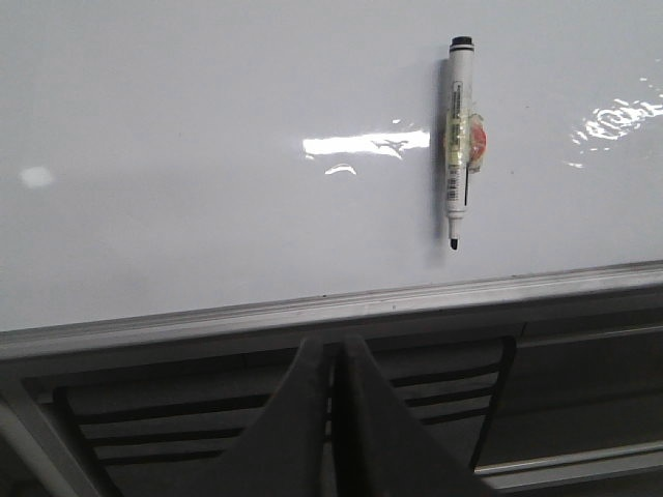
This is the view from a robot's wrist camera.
Input: Tell me which of the point at (559,462) and the point at (76,475) is more distant from the lens. Answer in a sentence.
Output: Between the point at (559,462) and the point at (76,475), the more distant from the lens is the point at (559,462).
Input: Tell me which of the point at (435,246) and the point at (160,439) is more distant from the lens. Answer in a sentence.
Output: Between the point at (435,246) and the point at (160,439), the more distant from the lens is the point at (160,439).
Input: Say the depth of the point at (530,140). Answer in a sentence.
Output: By my estimate, the point at (530,140) is 35.6cm from the camera.
Input: Find the distance between the point at (437,28) and the camera. Answer in a sentence.
Output: From where the picture was taken, the point at (437,28) is about 34.1cm away.
Input: Say the depth of the point at (529,136). Answer in a sentence.
Output: Looking through the camera, the point at (529,136) is about 35.5cm away.
